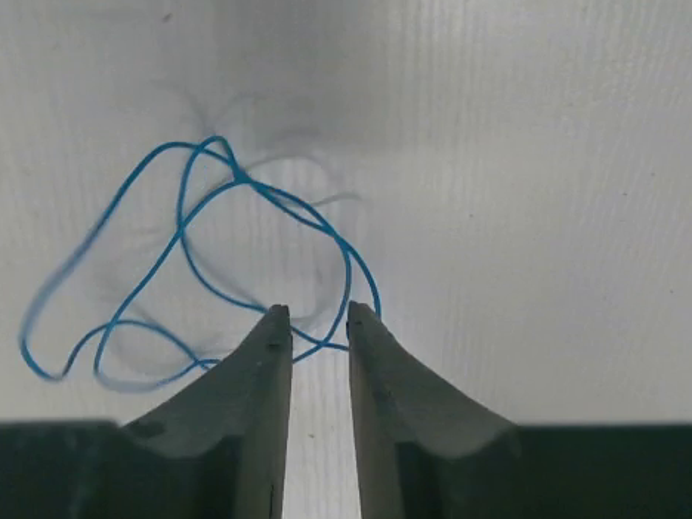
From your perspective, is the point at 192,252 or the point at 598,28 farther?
the point at 192,252

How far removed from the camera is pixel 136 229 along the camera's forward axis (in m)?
0.205

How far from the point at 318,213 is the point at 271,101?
0.042 m

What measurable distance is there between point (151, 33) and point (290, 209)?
0.072 meters

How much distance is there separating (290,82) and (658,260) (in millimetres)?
149

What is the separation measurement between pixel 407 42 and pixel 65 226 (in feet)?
0.441

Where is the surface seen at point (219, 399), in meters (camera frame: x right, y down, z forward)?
(-0.019, 0.021, 0.085)

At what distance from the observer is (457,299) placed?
0.223 metres

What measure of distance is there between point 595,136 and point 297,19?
10.3cm

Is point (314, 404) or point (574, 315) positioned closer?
point (574, 315)

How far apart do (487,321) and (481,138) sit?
0.248ft

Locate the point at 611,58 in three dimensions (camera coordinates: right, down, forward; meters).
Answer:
(0.082, -0.062, 0.178)

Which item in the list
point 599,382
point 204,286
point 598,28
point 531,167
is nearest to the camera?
point 598,28

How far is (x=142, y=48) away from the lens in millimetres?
173

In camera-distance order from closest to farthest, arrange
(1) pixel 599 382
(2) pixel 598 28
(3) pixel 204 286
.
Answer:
(2) pixel 598 28
(3) pixel 204 286
(1) pixel 599 382

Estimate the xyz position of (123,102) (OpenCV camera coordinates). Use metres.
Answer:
(-0.072, -0.050, 0.181)

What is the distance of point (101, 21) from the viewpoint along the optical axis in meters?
0.168

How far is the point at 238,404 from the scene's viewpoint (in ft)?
0.289

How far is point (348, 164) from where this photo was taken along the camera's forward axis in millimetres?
194

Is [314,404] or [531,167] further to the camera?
[314,404]

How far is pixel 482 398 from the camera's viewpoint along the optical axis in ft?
0.280

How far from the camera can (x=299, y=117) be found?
185mm

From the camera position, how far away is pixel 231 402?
0.084 meters
